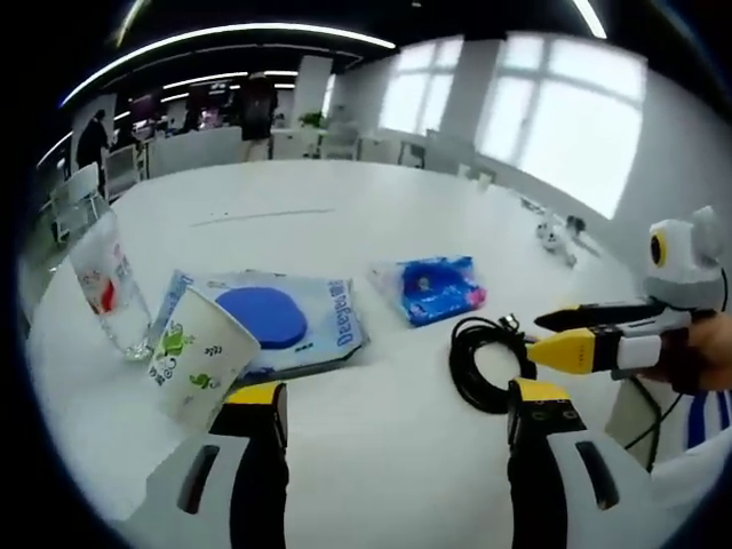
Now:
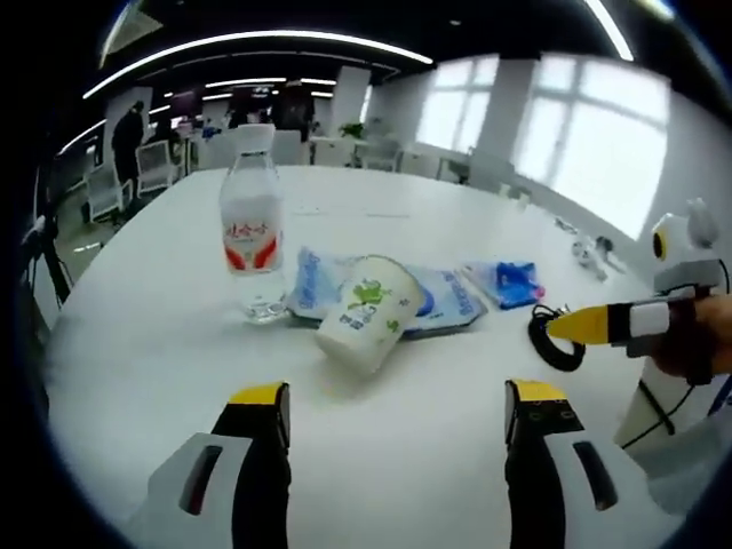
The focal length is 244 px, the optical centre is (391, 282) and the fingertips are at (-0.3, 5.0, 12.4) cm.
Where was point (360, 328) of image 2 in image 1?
[163, 384]
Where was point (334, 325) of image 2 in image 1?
[148, 377]
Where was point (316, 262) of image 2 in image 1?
[188, 285]
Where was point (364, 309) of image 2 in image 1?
[165, 361]
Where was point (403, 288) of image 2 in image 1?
[211, 333]
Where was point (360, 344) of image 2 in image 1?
[167, 402]
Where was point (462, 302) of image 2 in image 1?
[342, 328]
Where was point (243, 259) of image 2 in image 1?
[94, 304]
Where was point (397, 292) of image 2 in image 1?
[203, 338]
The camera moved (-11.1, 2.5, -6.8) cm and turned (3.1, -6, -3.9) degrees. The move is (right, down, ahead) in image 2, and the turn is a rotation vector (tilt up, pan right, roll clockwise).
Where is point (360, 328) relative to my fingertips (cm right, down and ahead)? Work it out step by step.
Match in image 1: (163, 384)
Lens distortion: too large to triangulate
Estimated depth ≈ 16.7 cm
Right of the camera = (x - centre x) × depth / focal length = (360 - 391) × 16.7 / 244 = -2.1 cm
Down from the camera = (y - centre y) × depth / focal length = (328 - 282) × 16.7 / 244 = 3.1 cm
Offset = (right, down, depth) - fingertips = (-2.1, 3.1, 16.7) - (-0.3, 5.0, 12.4) = (-1.8, -1.9, 4.3) cm
Is that point where the fingertips would close? no
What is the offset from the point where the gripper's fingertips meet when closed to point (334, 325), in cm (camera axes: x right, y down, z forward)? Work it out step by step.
Match in image 1: (148, 377)
Lens distortion: too large to triangulate
Estimated depth ≈ 16.7 cm
Right of the camera = (x - centre x) × depth / focal length = (334 - 391) × 16.7 / 244 = -3.9 cm
Down from the camera = (y - centre y) × depth / focal length = (325 - 282) × 16.7 / 244 = 2.9 cm
Offset = (right, down, depth) - fingertips = (-3.9, 2.9, 16.7) - (-0.3, 5.0, 12.4) = (-3.6, -2.1, 4.3) cm
Is that point where the fingertips would close? no
